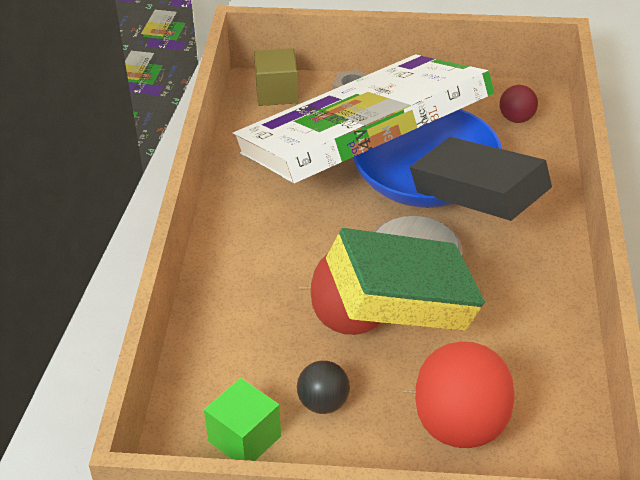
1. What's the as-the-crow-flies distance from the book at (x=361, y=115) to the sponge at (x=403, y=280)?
23.9 cm
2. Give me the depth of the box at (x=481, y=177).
97.6 cm
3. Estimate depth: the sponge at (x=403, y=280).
86.4 cm
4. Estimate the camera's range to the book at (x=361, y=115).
104.9 cm
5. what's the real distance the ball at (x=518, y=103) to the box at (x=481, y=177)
20.1 cm
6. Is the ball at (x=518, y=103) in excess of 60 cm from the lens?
yes
